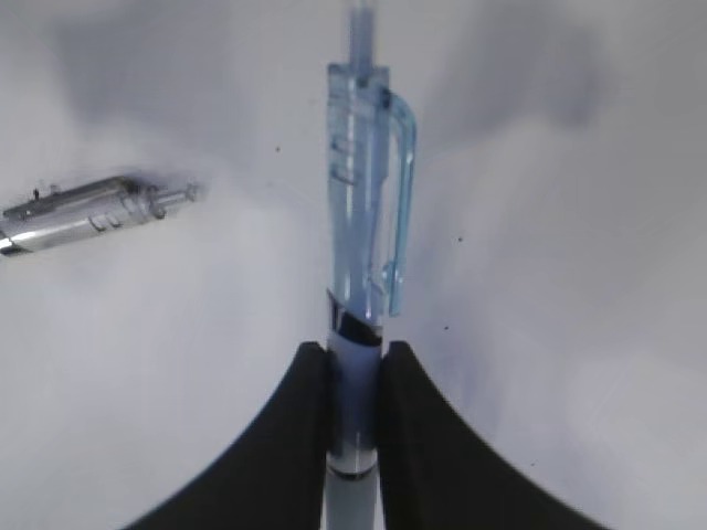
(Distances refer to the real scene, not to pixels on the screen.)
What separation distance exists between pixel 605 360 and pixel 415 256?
74 mm

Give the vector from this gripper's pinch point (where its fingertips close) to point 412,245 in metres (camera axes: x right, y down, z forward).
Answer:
(0.020, -0.025, 0.055)

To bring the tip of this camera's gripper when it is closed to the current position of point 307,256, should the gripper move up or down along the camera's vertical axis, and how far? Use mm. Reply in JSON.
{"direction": "up", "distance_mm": 21}

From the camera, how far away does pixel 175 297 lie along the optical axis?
18.2 cm

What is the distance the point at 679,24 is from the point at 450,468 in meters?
0.150

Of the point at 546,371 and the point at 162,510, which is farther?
the point at 546,371

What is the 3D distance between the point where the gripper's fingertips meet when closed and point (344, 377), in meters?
0.005

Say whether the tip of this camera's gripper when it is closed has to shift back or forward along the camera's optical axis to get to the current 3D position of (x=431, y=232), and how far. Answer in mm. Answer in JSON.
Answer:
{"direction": "forward", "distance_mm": 54}

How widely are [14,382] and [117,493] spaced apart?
5.5 centimetres

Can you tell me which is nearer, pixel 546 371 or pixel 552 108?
pixel 552 108

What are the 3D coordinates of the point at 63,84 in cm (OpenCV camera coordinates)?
(-8.9, -4.9, 16.6)

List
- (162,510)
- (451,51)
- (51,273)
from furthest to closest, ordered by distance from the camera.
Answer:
(51,273) → (451,51) → (162,510)

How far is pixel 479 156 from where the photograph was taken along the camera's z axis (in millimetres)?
169

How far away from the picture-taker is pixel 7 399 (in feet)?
0.635

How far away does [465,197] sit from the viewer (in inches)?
6.76

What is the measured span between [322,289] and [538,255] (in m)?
0.071

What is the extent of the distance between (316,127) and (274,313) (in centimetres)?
6.3

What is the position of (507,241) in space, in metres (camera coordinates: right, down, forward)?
(0.049, -0.001, 0.175)

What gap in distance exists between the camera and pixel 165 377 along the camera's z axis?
190mm

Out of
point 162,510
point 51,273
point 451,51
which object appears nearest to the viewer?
point 162,510

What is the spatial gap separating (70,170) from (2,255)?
1.37 inches

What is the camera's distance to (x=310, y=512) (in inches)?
2.93

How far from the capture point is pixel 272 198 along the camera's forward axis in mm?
173

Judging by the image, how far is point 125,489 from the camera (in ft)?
0.660

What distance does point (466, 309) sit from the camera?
0.181m

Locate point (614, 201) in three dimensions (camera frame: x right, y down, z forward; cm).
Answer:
(8.1, -1.3, 17.1)
